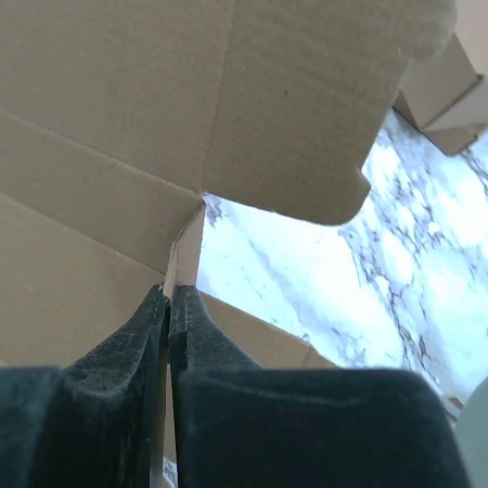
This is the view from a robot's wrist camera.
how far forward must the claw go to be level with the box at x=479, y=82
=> around 0.178 m
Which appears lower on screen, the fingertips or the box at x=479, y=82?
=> the fingertips
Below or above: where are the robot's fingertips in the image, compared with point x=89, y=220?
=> below
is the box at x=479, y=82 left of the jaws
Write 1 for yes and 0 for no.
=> 0
